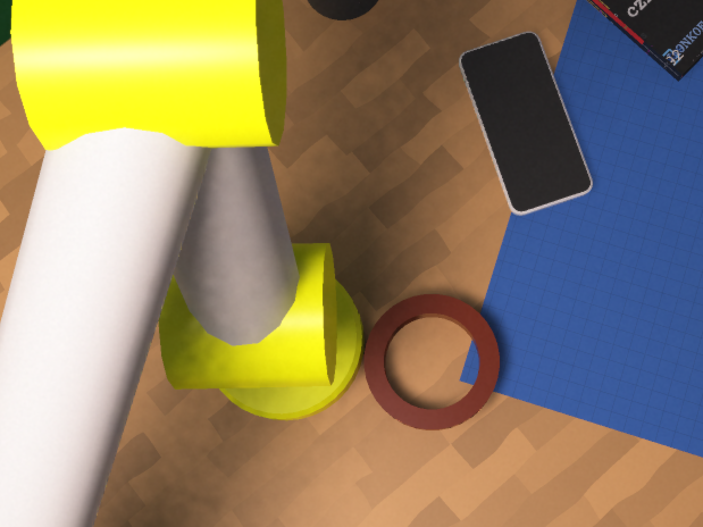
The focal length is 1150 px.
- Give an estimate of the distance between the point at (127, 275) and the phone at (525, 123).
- Roughly 492 mm.
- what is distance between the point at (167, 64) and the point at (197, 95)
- About 18 mm, straight-line.
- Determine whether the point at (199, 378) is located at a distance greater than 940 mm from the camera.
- no
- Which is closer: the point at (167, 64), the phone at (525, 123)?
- The point at (167, 64) is in front.
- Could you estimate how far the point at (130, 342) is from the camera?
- Its depth is about 563 mm.
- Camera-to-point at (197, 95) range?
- 497 mm or so.
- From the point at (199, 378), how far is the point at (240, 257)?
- That's roughly 138 mm.
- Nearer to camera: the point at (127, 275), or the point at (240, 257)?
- The nearer one is the point at (127, 275).
